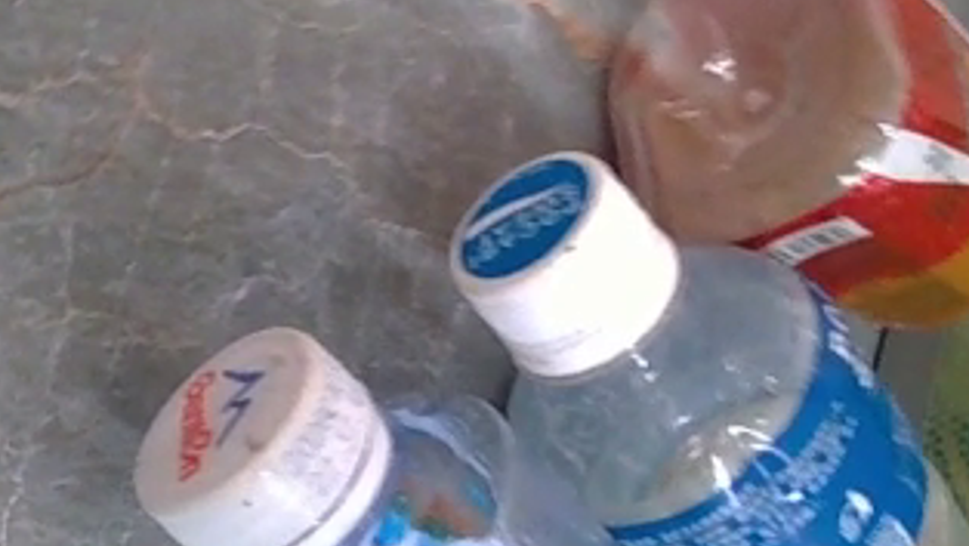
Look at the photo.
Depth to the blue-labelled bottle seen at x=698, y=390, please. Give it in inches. 7.5 in
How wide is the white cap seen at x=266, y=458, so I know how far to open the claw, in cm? 3.1 cm
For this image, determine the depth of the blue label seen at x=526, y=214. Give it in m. 0.190 m
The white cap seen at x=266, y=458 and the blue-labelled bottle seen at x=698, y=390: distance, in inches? 3.1 in
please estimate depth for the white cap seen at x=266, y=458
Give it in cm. 14.9 cm
